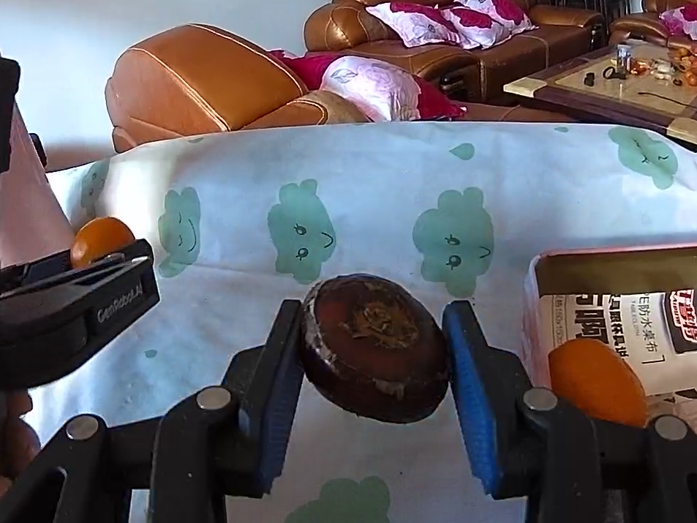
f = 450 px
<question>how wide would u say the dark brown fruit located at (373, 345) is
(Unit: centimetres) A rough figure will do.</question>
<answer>about 3 centimetres</answer>
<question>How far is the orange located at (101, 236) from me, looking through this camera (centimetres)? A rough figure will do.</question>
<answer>about 20 centimetres</answer>
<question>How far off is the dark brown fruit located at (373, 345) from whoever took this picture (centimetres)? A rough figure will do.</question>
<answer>about 10 centimetres</answer>
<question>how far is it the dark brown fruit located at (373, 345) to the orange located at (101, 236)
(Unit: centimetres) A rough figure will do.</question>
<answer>about 17 centimetres</answer>
